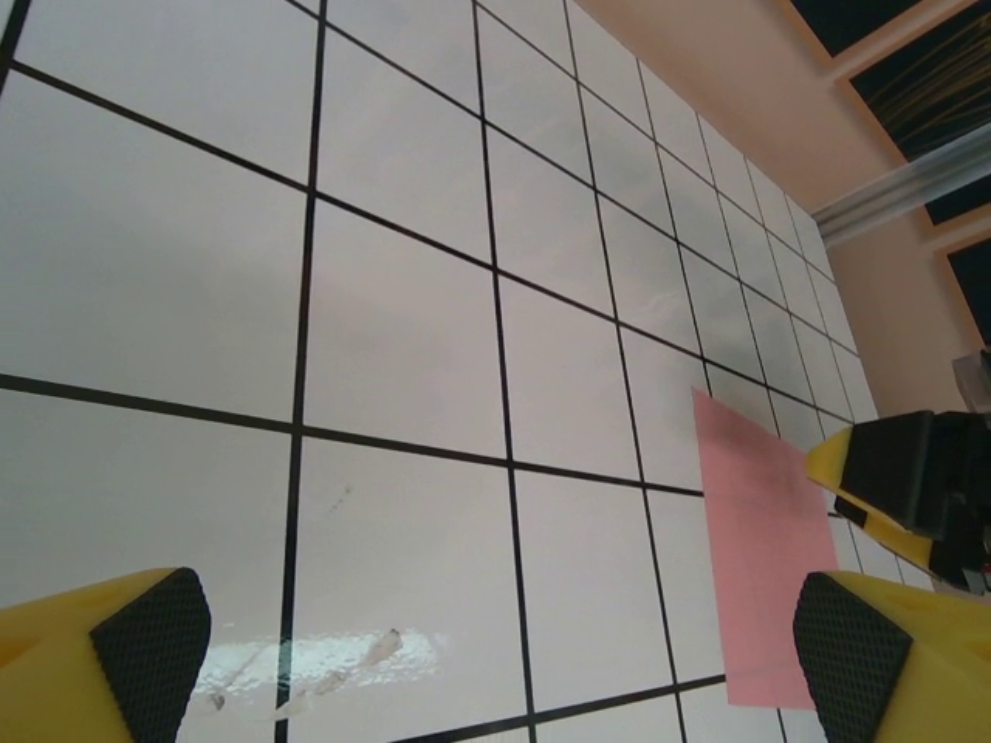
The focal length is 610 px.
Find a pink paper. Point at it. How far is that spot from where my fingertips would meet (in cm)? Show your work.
Where the fingertips would meet: pixel (501, 598), depth ~ 9.4 cm
Pink paper: pixel (765, 511), depth ~ 42.2 cm
Forward = object depth - fingertip depth = 42.2 - 9.4 = 32.8 cm
Right of the fingertips ~ 18.8 cm
Down from the fingertips ~ 6.0 cm
Distance = sqrt(forward**2 + right**2 + down**2) = sqrt(32.8**2 + 18.8**2 + 6.0**2) = 38.3 cm
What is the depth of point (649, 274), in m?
0.423
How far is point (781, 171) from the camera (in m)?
0.737
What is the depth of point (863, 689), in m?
0.078
